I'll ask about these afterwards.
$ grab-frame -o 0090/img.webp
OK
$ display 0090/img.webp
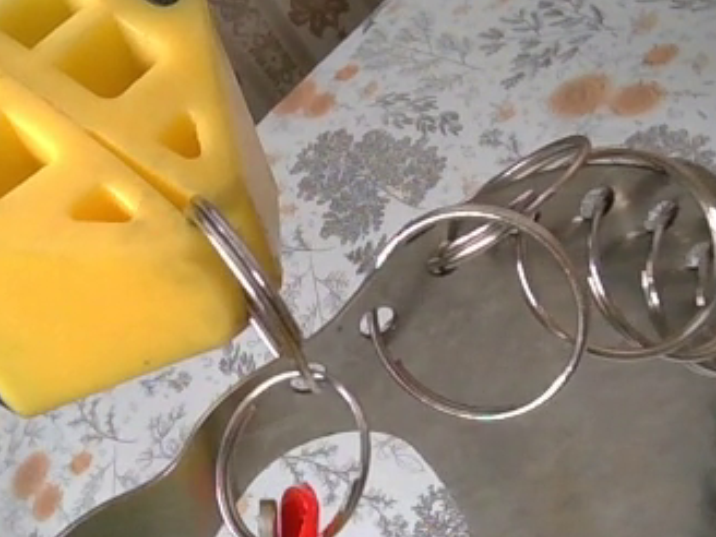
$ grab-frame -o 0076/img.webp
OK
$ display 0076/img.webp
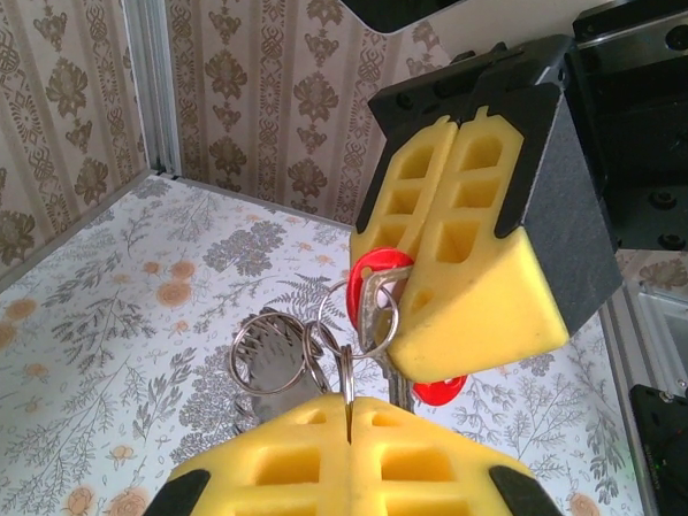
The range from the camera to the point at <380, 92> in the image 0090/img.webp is seventy-two centimetres.
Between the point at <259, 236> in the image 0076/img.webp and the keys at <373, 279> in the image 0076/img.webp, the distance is fifty-six centimetres.
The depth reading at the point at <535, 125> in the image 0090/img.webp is sixty-one centimetres.
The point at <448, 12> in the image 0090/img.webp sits seventy-four centimetres from the camera.
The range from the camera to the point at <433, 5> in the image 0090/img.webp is seventy-six centimetres.
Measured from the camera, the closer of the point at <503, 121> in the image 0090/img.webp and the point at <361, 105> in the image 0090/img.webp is the point at <503, 121> in the image 0090/img.webp.
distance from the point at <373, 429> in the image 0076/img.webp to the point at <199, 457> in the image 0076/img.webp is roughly three centimetres
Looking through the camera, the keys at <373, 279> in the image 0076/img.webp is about ten centimetres away.
